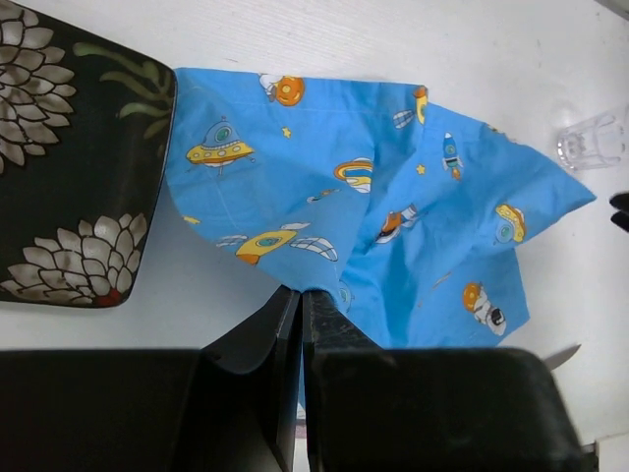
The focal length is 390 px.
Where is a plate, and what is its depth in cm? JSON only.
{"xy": [88, 103], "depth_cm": 28.3}
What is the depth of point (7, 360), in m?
0.03
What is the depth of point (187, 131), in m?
0.32
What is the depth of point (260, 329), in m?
0.09
